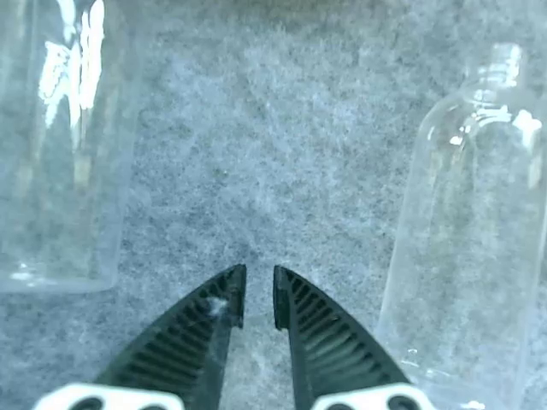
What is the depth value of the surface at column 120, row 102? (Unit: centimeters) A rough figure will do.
Roughly 13 cm from the viewpoint.
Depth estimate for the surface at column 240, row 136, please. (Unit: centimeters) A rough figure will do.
It's about 14 cm away.
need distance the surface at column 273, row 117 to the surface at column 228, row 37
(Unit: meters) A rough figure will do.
Around 0.03 m.
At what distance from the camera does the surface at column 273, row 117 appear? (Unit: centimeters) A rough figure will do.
I'd say 14 cm.
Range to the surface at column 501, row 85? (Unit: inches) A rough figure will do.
It's 6 in away.
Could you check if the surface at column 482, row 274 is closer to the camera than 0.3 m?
Yep
